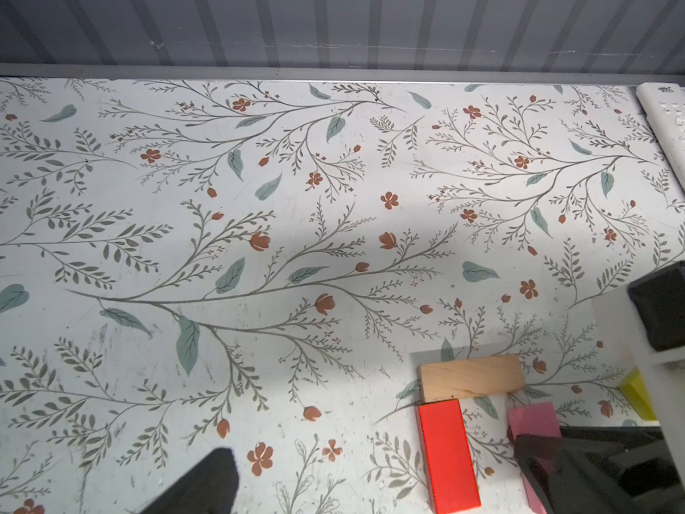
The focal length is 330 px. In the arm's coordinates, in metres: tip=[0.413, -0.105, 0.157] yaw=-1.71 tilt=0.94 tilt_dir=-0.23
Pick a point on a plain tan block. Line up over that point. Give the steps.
Plain tan block: pixel (466, 378)
Where the gripper would land: (365, 457)
Error right in the picture ≈ 0.068 m
Error up in the picture ≈ 0.047 m
Picture right, in the arm's axes = (cos(yaw), sin(yaw)) = (cos(-1.71), sin(-1.71)) = (-0.139, -0.990)
Picture up, in the arm's axes = (-sin(yaw), cos(yaw)) = (0.990, -0.139)
Move = error right × picture right + error up × picture up = 0.068 × (-0.139, -0.990) + 0.047 × (0.990, -0.139) = (0.037, -0.074) m
New position = tip + move = (0.413, -0.105) + (0.037, -0.074) = (0.450, -0.179) m
Distance to move = √(0.037² + (-0.074)²) = 0.083 m
Already lined up (within 0.02 m)? 0.083 ≥ 0.02, so no
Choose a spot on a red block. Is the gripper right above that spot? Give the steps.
Red block: pixel (449, 466)
Where the gripper would land: (365, 457)
Error right in the picture ≈ 0.052 m
Error up in the picture ≈ -0.005 m
Picture right, in the arm's axes = (cos(yaw), sin(yaw)) = (cos(-1.71), sin(-1.71)) = (-0.139, -0.990)
Picture up, in the arm's axes = (-sin(yaw), cos(yaw)) = (0.990, -0.139)
Move = error right × picture right + error up × picture up = 0.052 × (-0.139, -0.990) + (-0.005) × (0.990, -0.139) = (-0.012, -0.051) m
New position = tip + move = (0.413, -0.105) + (-0.012, -0.051) = (0.401, -0.156) m
Distance to move = √((-0.012)² + (-0.051)²) = 0.052 m
Lined up (within 0.02 m)? 0.052 ≥ 0.02, so no
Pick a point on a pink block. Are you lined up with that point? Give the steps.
Pink block: pixel (531, 419)
Where the gripper would land: (365, 457)
Error right in the picture ≈ 0.108 m
Error up in the picture ≈ 0.021 m
Picture right, in the arm's axes = (cos(yaw), sin(yaw)) = (cos(-1.71), sin(-1.71)) = (-0.139, -0.990)
Picture up, in the arm's axes = (-sin(yaw), cos(yaw)) = (0.990, -0.139)
Move = error right × picture right + error up × picture up = 0.108 × (-0.139, -0.990) + 0.021 × (0.990, -0.139) = (0.006, -0.110) m
New position = tip + move = (0.413, -0.105) + (0.006, -0.110) = (0.419, -0.215) m
Distance to move = √(0.006² + (-0.110)²) = 0.110 m
Lined up (within 0.02 m)? 0.110 ≥ 0.02, so no
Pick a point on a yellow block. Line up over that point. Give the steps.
Yellow block: pixel (633, 390)
Where the gripper would land: (365, 457)
Error right in the picture ≈ 0.200 m
Error up in the picture ≈ 0.041 m
Picture right, in the arm's axes = (cos(yaw), sin(yaw)) = (cos(-1.71), sin(-1.71)) = (-0.139, -0.990)
Picture up, in the arm's axes = (-sin(yaw), cos(yaw)) = (0.990, -0.139)
Move = error right × picture right + error up × picture up = 0.200 × (-0.139, -0.990) + 0.041 × (0.990, -0.139) = (0.013, -0.204) m
New position = tip + move = (0.413, -0.105) + (0.013, -0.204) = (0.426, -0.309) m
Distance to move = √(0.013² + (-0.204)²) = 0.204 m
Already lined up (within 0.02 m)? 0.204 ≥ 0.02, so no
